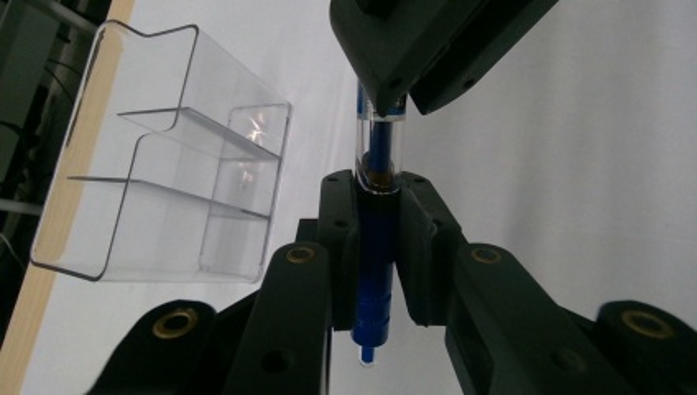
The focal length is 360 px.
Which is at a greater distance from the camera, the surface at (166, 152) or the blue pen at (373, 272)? the surface at (166, 152)
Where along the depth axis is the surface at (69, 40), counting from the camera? approx. 170.1 centimetres
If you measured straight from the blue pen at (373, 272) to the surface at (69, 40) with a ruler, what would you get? approx. 223.5 centimetres
